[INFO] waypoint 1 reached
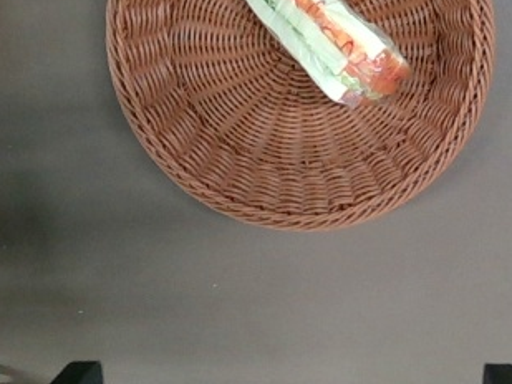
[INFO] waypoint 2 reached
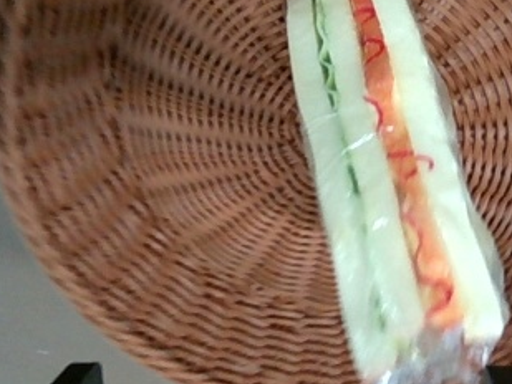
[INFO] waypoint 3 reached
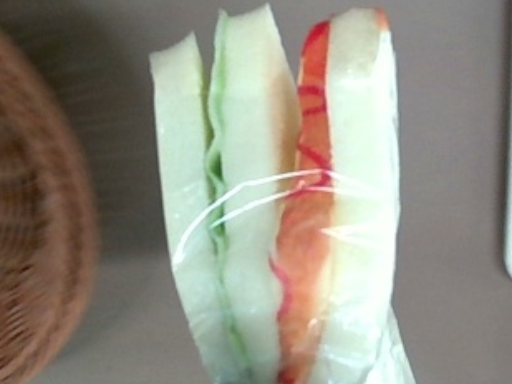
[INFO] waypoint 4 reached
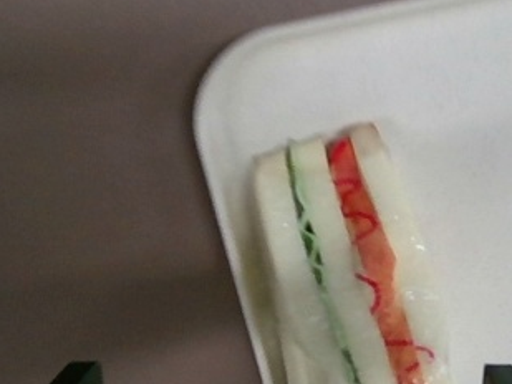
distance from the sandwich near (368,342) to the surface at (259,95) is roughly 4 inches
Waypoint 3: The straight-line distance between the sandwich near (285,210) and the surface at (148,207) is 11 inches.
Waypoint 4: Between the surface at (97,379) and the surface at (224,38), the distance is 5 inches.
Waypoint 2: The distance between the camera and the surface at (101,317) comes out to 13 inches.
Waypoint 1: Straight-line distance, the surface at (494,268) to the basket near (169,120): 13 inches.
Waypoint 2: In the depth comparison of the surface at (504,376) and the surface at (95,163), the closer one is the surface at (504,376).
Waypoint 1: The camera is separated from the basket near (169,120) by 21 inches.
